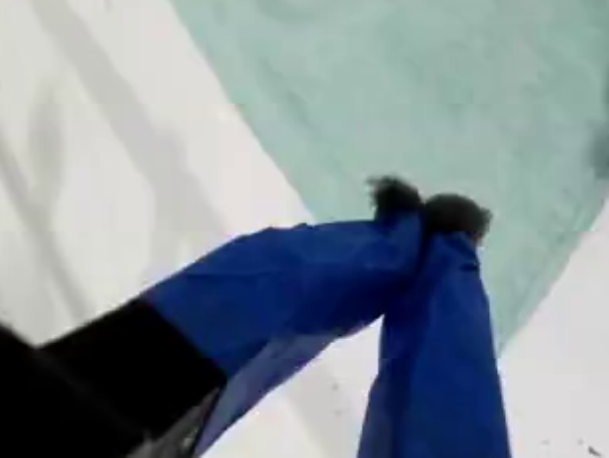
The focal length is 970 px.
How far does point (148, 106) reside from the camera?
1.337ft

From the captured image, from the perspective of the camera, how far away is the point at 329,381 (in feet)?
1.090

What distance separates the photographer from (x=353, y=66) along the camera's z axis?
27.4cm

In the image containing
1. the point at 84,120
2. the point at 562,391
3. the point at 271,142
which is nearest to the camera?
the point at 562,391

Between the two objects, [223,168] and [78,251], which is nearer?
[223,168]

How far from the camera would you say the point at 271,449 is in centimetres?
37.6

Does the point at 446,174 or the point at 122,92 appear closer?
the point at 446,174

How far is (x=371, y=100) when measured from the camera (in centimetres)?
27.0

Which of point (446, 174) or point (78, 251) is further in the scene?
point (78, 251)

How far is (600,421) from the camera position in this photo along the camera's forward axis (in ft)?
0.733

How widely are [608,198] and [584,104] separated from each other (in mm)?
21

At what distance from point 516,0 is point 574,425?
0.101 metres

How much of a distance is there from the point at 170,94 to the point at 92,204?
0.128 m

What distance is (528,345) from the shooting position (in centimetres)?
23.8

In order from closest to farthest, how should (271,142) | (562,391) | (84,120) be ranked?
(562,391), (271,142), (84,120)

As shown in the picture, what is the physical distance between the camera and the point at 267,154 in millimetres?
325

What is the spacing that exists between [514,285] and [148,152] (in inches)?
8.68

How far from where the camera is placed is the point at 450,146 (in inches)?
9.72

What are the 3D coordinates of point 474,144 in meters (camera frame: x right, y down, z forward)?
(0.042, -0.021, 0.240)

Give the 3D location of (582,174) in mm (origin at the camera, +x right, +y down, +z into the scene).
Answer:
(62, -12, 214)

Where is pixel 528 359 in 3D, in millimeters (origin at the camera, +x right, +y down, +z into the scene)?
(56, 33, 238)

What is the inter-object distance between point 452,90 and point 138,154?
8.53 inches

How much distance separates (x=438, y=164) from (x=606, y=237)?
0.178 feet
